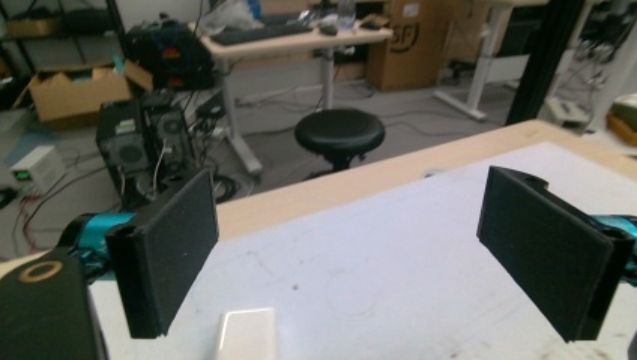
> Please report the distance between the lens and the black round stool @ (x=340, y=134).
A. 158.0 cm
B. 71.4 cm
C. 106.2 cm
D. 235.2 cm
C
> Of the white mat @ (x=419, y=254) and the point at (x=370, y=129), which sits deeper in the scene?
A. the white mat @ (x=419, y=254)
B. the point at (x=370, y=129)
B
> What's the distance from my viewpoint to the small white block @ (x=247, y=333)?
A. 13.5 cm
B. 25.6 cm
B
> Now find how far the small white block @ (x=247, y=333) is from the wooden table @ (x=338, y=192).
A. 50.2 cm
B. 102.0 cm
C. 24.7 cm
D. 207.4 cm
C
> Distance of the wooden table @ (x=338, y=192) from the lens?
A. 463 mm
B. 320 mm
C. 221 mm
A
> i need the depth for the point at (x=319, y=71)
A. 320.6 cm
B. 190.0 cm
B
